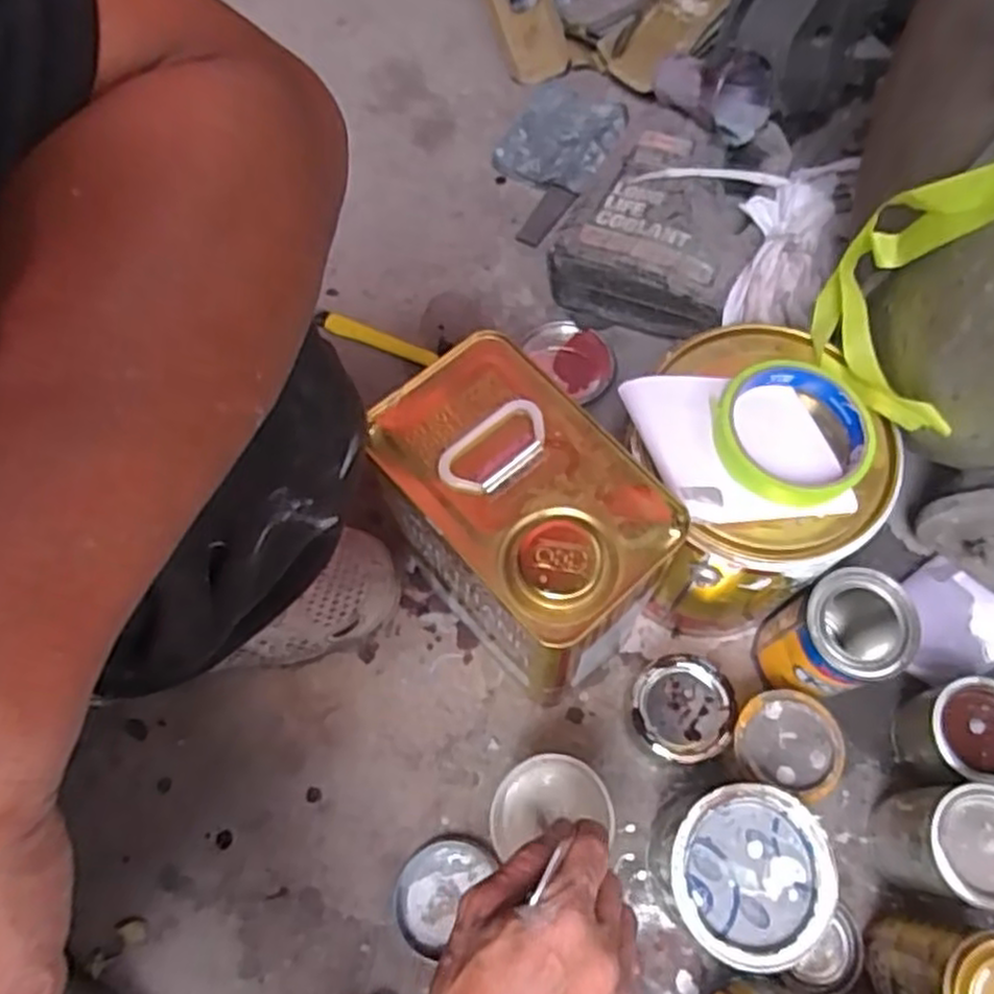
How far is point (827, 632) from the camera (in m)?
0.517
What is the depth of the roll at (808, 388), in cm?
44.3
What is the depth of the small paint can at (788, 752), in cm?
55.7
